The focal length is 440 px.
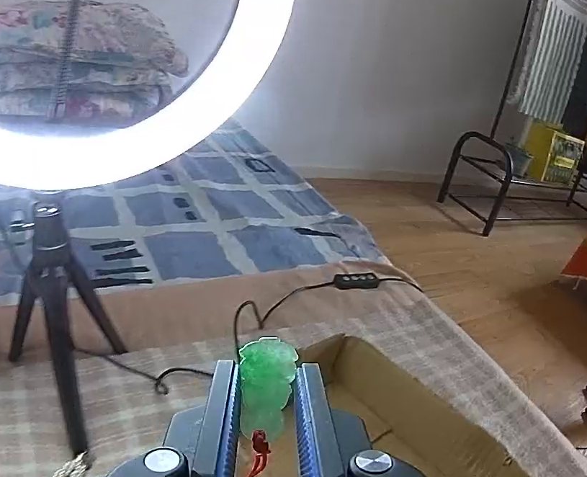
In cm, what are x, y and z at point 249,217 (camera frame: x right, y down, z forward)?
(-7.5, -3.6, 76.4)

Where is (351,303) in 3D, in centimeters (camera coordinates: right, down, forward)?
(7.6, 8.3, 56.8)

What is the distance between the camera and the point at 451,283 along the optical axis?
53.82 inches

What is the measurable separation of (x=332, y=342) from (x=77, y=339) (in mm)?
257

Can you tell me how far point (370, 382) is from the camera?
0.41m

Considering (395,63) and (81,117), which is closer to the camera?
(81,117)

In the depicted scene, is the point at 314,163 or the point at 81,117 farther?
the point at 314,163

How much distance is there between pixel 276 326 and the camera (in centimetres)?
49.8

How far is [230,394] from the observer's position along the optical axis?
102mm

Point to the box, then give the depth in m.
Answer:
[415,421], 0.374 m

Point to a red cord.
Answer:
[259,444]

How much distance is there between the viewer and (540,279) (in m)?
1.54

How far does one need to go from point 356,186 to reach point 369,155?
0.17m

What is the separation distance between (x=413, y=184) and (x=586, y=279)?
38.34 inches

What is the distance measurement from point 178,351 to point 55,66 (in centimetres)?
30.2

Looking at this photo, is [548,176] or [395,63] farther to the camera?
[548,176]

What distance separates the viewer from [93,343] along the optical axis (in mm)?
409

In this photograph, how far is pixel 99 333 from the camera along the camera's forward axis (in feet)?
1.38

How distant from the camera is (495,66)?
203.4cm
